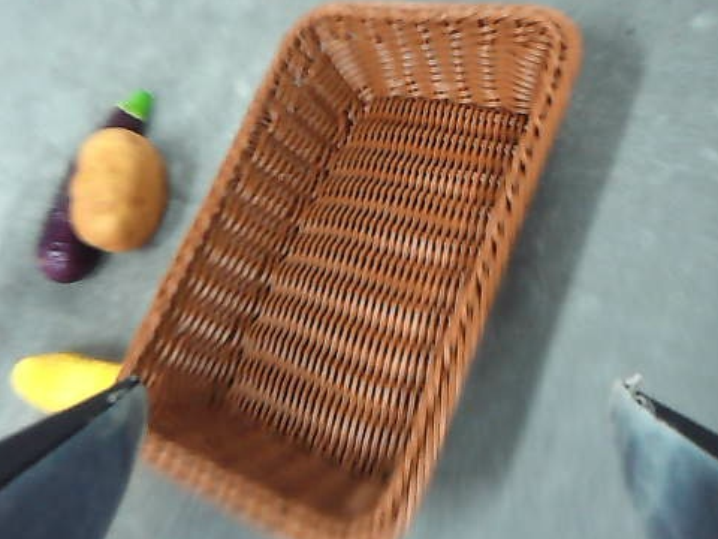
Check whether the distance from the camera to the basket seen at (353, 253) exceeds 73 centimeters.
=> No
Find the distance between point (560, 520) and the camera. Reply in plain English.
=> Its depth is about 31.4 centimeters.
How far into the scene is point (524, 259), counting from the camera? Reply in plain English.
=> Approximately 36.8 centimeters.
How much is the distance from point (560, 520) to the basket seen at (353, 253)? Reply in plain English.
=> Roughly 18.5 centimeters in a straight line.
Roughly how much farther back than point (560, 387) is point (89, 267)? Reply in plain English.
=> 17.1 centimeters farther.
Given point (582, 418) and point (159, 481), return the one closer to the camera. Reply in plain English.
=> Point (582, 418) sits closer.
